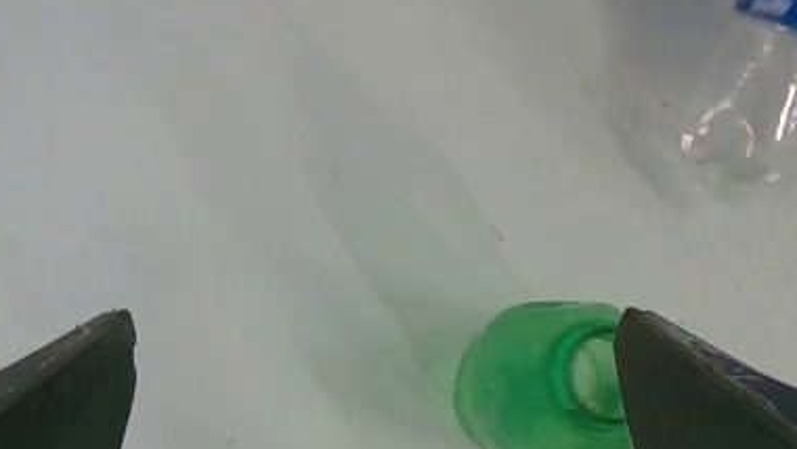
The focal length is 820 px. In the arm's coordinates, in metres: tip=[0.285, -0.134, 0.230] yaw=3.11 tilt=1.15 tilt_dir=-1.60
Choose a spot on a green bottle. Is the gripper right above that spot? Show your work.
Green bottle: pixel (537, 401)
Going straight down, the gripper lands at: (381, 402)
Gap right in the image ≈ 0.044 m
Gap up in the image ≈ -0.009 m
Image right, in the arm's axes = (cos(yaw), sin(yaw)) = (cos(3.11), sin(3.11)) = (-1.000, 0.032)
Image up, in the arm's axes = (-sin(yaw), cos(yaw)) = (-0.032, -1.000)
Move = gap right × image right + gap up × image up = 0.044 × (-1.000, 0.032) + (-0.009) × (-0.032, -1.000) = (-0.044, 0.010) m
Goal = tip + move = (0.285, -0.134) + (-0.044, 0.010) = (0.241, -0.124) m
Length of the move = √((-0.044)² + 0.010²) = 0.045 m
Lined up (within 0.02 m)? 0.045 ≥ 0.02, so no
